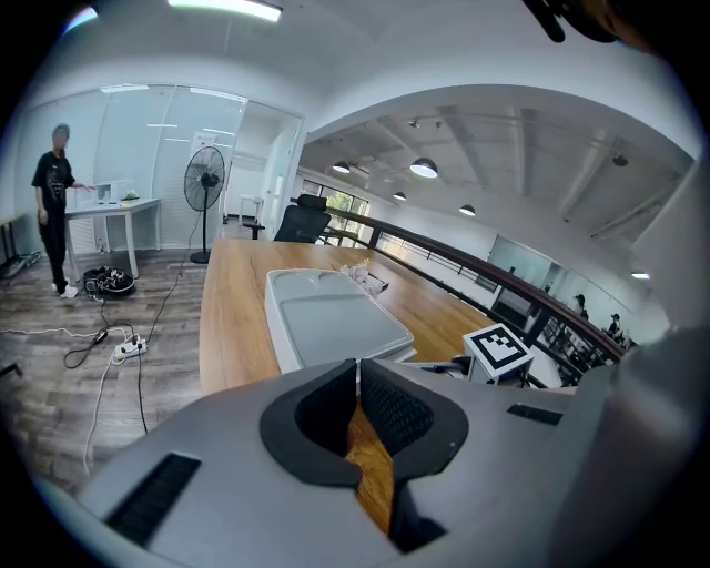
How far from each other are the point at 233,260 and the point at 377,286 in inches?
19.23

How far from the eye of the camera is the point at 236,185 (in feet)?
11.225

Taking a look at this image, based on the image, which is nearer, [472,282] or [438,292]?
[438,292]

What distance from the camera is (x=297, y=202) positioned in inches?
64.41

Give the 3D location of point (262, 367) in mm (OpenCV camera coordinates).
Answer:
(-147, 134, 226)

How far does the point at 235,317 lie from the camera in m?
0.292

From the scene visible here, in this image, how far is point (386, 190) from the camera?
5.596 m

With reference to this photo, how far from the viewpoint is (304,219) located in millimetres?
1600

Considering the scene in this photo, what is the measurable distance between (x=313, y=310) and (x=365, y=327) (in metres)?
0.090

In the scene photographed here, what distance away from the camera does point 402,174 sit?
16.889ft

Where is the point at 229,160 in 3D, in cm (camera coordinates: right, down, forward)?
(-185.7, -178.5, 176.3)

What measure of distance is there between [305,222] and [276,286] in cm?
148.7

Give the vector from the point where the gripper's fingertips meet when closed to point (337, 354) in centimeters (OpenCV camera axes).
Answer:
(-3.1, 3.8, 9.1)

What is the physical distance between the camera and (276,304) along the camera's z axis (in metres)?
0.248

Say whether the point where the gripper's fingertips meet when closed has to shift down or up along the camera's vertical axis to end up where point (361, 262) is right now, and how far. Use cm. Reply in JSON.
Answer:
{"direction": "up", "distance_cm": 15.9}

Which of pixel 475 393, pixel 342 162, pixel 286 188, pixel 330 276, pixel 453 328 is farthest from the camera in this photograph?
pixel 342 162

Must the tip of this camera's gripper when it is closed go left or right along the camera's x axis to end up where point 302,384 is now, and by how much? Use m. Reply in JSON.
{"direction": "left", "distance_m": 0.035}

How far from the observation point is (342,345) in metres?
0.217

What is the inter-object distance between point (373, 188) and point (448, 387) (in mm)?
6530

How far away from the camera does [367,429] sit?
0.621 ft

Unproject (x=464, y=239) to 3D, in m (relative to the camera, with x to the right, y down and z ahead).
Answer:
(3.536, -1.421, 4.849)

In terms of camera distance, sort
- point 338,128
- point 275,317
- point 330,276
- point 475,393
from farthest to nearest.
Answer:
1. point 338,128
2. point 330,276
3. point 275,317
4. point 475,393

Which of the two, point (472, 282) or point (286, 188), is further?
point (472, 282)

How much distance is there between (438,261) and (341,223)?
3809 mm

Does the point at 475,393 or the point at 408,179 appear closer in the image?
the point at 475,393

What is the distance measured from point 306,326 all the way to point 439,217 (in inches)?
242.18

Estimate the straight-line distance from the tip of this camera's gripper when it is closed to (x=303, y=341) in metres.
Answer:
0.123
